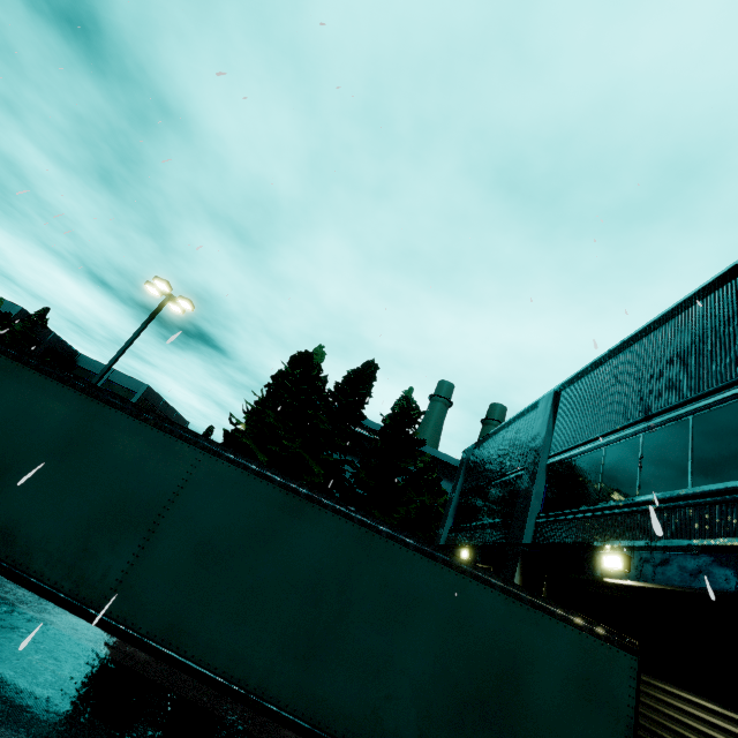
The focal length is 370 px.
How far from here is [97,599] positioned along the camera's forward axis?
15.6 ft

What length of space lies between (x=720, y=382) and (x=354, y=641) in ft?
23.5

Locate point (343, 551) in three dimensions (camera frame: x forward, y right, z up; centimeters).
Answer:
(530, -37, -262)

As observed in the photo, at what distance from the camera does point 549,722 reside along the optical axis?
15.5ft

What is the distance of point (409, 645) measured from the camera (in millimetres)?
4906

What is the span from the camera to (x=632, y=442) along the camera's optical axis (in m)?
7.93

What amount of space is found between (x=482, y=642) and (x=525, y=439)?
362 inches

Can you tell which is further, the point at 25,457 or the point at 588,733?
the point at 25,457

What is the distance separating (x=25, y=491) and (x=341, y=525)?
176 inches

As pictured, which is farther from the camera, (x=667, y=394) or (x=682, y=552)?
(x=667, y=394)

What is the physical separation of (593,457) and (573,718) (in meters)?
5.68

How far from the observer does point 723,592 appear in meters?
4.79

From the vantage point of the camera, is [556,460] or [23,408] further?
[556,460]

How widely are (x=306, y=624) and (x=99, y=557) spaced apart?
2.91 metres

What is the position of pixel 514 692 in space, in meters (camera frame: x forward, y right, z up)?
(4.81, 1.90, -4.22)

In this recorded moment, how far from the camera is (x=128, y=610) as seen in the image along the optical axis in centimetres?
474

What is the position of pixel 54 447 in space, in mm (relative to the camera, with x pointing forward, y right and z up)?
(5480, -4667, -1173)

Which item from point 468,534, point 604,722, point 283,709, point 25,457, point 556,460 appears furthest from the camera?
point 468,534

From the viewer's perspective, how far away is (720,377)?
630cm

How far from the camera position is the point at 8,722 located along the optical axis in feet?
13.7

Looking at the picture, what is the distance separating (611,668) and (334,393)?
60.9 ft

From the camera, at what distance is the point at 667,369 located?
765 centimetres

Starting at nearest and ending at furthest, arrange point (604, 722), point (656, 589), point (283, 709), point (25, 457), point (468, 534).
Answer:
1. point (283, 709)
2. point (604, 722)
3. point (25, 457)
4. point (656, 589)
5. point (468, 534)
